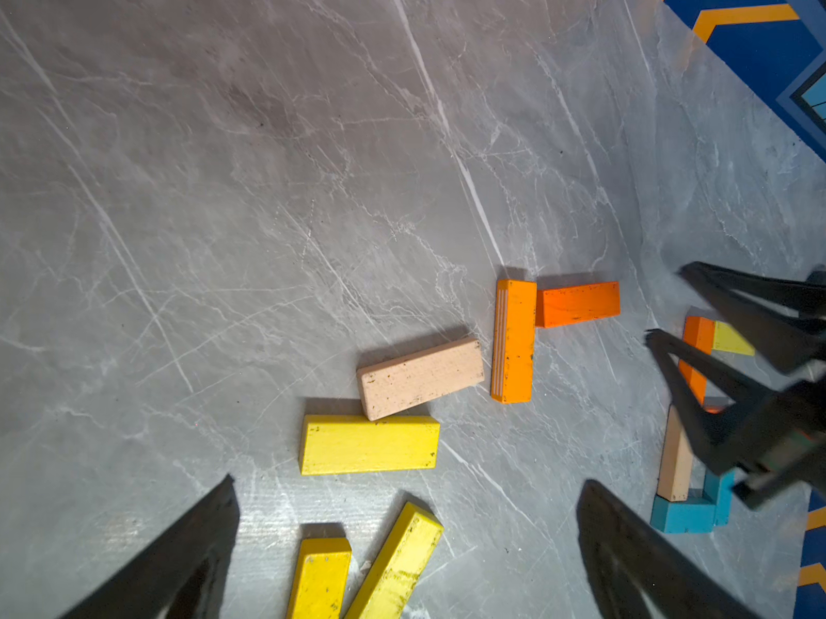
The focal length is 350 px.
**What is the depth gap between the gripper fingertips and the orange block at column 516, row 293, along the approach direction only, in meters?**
0.17

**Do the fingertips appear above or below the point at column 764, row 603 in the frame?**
above

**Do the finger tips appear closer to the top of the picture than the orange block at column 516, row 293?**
no

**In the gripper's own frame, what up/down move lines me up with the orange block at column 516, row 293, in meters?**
down by 0.02

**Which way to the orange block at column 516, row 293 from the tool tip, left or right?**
right

